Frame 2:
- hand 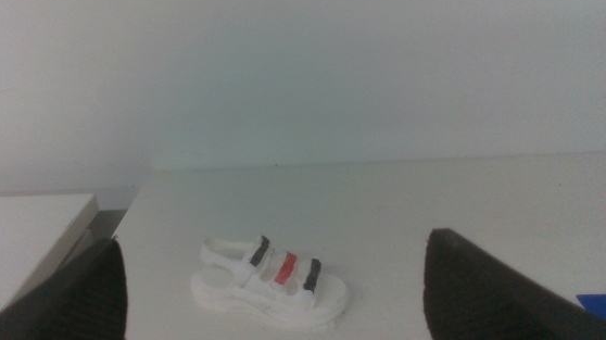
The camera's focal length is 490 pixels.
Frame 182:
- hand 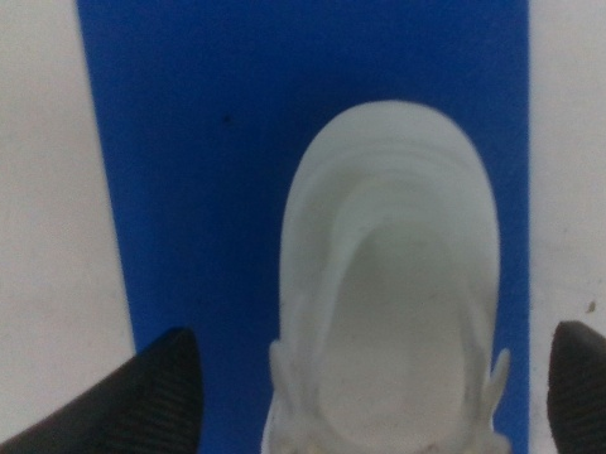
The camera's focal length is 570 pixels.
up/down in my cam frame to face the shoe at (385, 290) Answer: Up
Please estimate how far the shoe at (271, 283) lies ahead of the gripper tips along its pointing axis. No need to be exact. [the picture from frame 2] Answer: 21 cm
